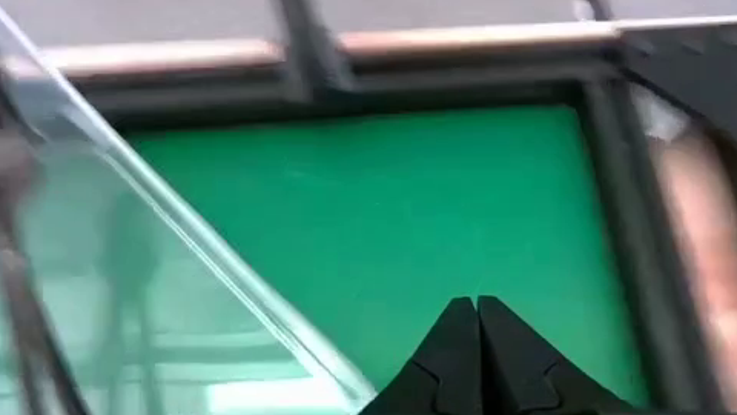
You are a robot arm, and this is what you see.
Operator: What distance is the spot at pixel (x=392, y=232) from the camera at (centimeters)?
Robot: Estimated at 18 cm.
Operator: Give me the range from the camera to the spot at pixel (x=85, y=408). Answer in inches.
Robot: Its depth is about 6 in.
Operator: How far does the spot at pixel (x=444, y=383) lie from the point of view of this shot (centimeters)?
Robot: Approximately 6 cm.
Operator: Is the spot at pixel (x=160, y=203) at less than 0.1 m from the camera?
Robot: Nope
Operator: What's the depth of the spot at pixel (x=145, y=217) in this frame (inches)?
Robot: The depth is 7 in.
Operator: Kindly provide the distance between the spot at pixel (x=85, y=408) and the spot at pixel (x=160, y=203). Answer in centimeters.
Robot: It comes to 7 cm.
